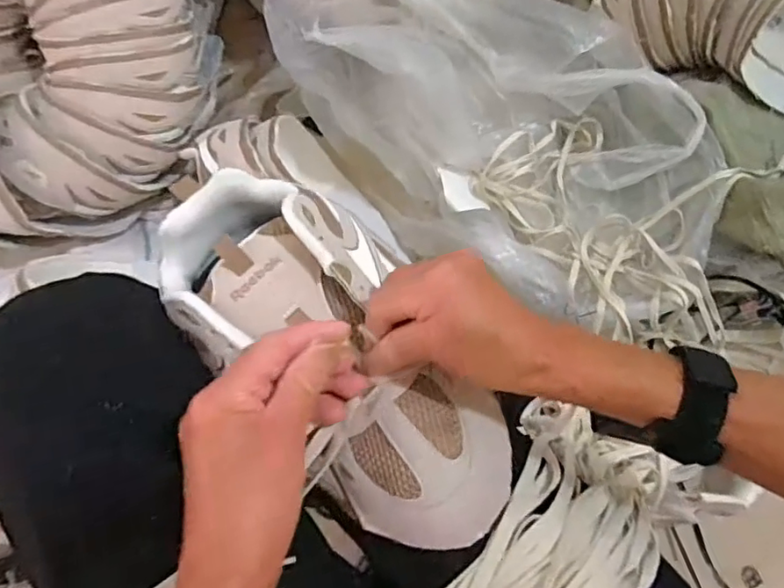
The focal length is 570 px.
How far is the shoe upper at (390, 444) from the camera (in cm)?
33.0
